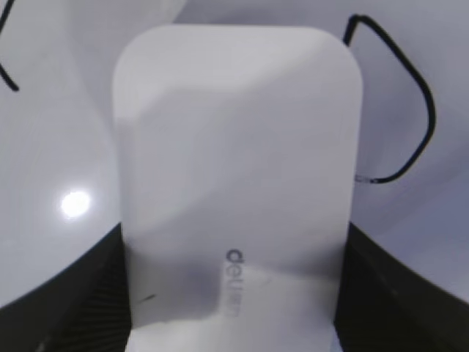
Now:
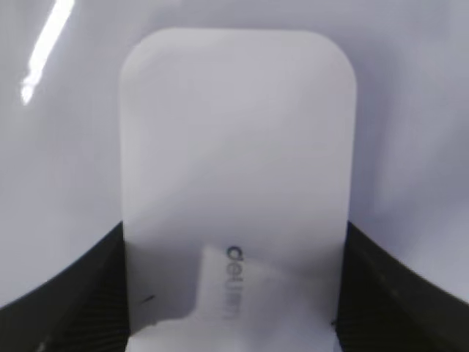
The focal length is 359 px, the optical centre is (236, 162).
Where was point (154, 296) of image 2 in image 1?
moved
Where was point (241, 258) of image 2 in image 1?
moved
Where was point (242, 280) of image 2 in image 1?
moved
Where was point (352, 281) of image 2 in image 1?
on the gripper
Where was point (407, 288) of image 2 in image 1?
on the gripper
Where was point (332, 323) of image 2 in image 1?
moved
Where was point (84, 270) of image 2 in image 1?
on the gripper
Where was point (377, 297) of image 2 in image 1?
on the gripper
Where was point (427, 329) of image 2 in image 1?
on the gripper
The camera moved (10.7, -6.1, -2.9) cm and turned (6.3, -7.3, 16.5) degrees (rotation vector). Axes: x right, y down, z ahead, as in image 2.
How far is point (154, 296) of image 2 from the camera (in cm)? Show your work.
Same point in image 1: it moved, so can't triangulate
Depth by eye ≈ 10.2 cm
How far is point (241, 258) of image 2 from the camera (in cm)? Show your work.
Same point in image 1: it moved, so can't triangulate
Depth by eye ≈ 9.9 cm
